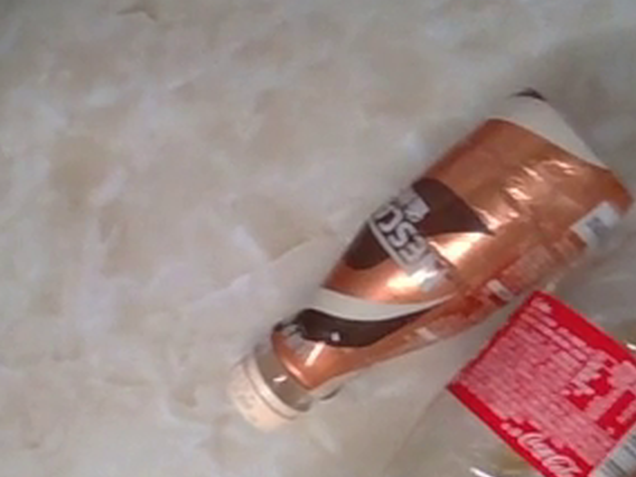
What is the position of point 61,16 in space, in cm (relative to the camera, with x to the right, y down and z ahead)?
(-15.0, -13.0, 50.2)

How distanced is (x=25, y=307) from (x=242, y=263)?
0.125 m

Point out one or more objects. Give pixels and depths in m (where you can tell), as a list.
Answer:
- clear red-capped bottle [529, 431]
- copper-labelled bottle [462, 240]: 0.312 m

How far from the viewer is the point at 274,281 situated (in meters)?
0.397

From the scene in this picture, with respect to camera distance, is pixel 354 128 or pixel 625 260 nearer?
pixel 625 260

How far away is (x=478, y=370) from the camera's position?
0.299 m

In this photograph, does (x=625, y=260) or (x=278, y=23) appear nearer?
(x=625, y=260)

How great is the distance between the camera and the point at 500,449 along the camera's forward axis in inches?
11.09

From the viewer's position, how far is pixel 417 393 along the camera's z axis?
14.14 inches

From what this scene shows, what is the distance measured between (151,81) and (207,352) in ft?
0.506

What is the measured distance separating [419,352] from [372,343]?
3.9 cm

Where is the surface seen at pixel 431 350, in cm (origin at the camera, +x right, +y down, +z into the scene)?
(4.4, 4.5, 36.3)

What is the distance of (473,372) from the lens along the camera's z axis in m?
0.300

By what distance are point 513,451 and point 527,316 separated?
0.148 feet

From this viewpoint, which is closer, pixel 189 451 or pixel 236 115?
pixel 189 451

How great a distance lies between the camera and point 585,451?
0.916ft

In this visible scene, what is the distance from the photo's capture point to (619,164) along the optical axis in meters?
0.362

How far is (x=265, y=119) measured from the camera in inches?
16.86
